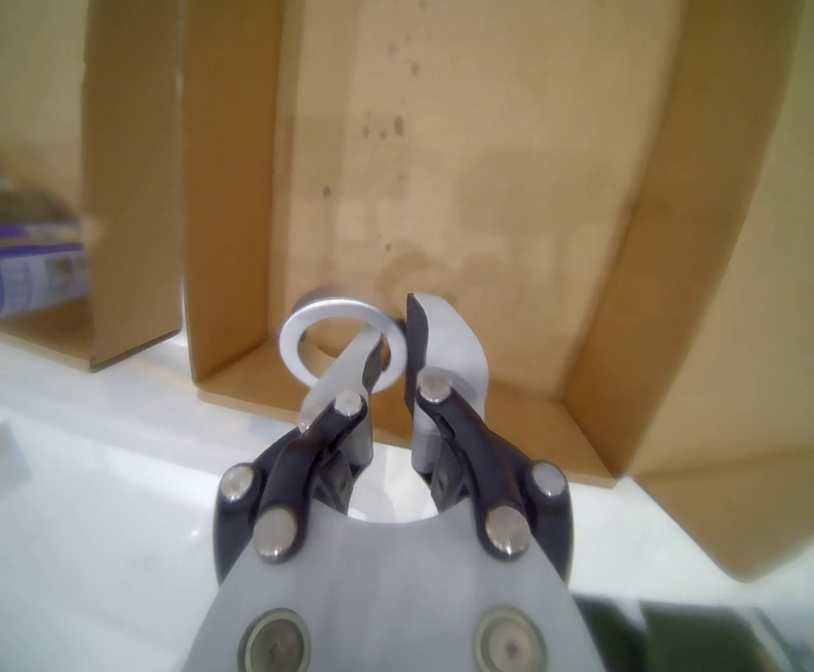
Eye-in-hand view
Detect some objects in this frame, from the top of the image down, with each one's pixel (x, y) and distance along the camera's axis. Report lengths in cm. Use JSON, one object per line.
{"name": "open cardboard box", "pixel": [89, 91], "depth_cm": 11.6}
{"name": "open cardboard box", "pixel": [616, 199], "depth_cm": 15.7}

